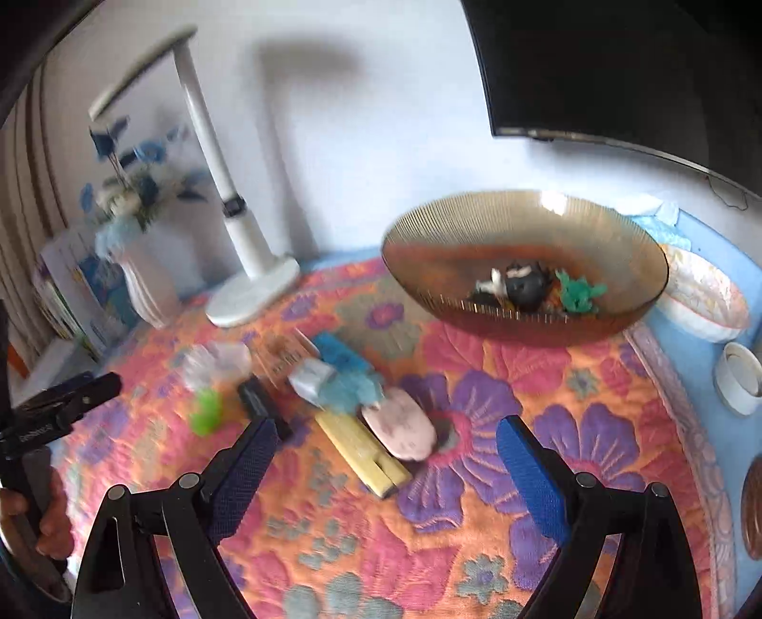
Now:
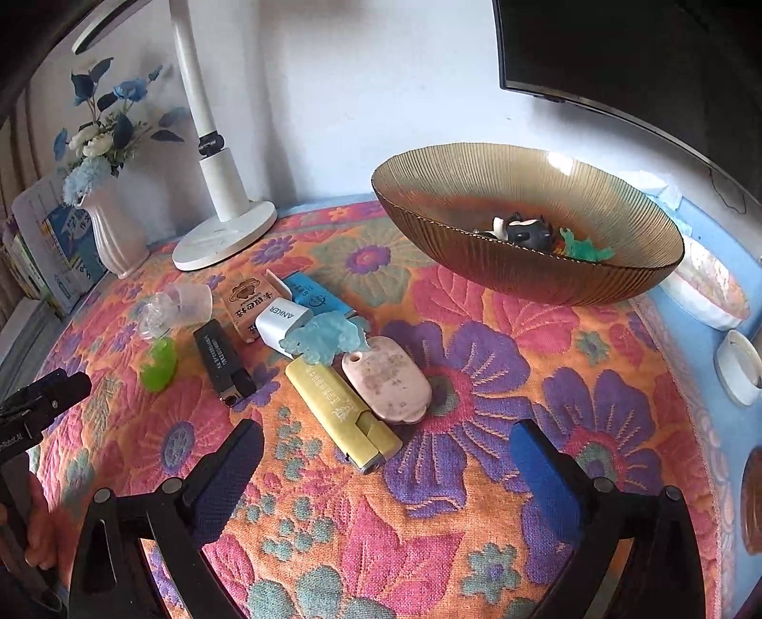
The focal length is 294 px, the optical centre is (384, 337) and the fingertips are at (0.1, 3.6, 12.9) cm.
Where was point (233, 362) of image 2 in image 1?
[271, 411]
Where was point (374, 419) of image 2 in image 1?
[389, 457]
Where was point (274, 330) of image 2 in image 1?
[306, 385]
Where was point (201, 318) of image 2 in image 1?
[240, 373]
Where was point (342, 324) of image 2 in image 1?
[362, 380]
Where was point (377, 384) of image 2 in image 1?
[392, 428]
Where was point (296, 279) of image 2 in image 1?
[323, 338]
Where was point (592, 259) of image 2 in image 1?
[584, 300]
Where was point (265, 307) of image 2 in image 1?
[296, 365]
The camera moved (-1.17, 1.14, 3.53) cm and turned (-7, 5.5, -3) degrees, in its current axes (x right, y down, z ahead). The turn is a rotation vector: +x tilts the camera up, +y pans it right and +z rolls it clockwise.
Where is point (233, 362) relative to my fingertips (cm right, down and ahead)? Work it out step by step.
Match in image 1: (271, 411)
Lens distortion: too large to triangulate
Depth by eye: about 16.8 cm
Right of the camera: about -9.6 cm
Down from the camera: about 1.6 cm
From the fingertips = (right, down, depth) - fingertips = (-9.6, 1.6, 16.8) - (0.1, 3.6, 12.9) = (-9.7, -2.0, 3.9) cm
Would closing now pinch that exact spot? no
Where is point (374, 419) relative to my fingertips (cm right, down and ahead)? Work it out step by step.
Match in image 1: (389, 457)
Lens distortion: small
Corrected for the turn = (389, 457) rotated by (7, -5.5, 3) degrees = (356, 417)
Parallax in x = 356 - 374 = -18 px
Pixels from centre = 356 - 384 = -28 px
Depth = (focal length * move right - pixels from centre * move ahead) / parallax = (294 * (-1.17) - (-28) * 3.53) / (-18) = (-343.98 - (-98.84)) / (-18) = -245.14 / (-18) = 13.6 cm
Right of the camera = (x - centre x) * depth / focal length = (374 - 384) * 13.6 / 294 = -0.5 cm
Down from the camera = (y - centre y) * depth / focal length = (419 - 337) * 13.6 / 294 = 3.8 cm
From the fingertips = (right, down, depth) - fingertips = (-0.5, 3.8, 13.6) - (0.1, 3.6, 12.9) = (-0.6, 0.2, 0.7) cm
Would closing now pinch that exact spot? maybe
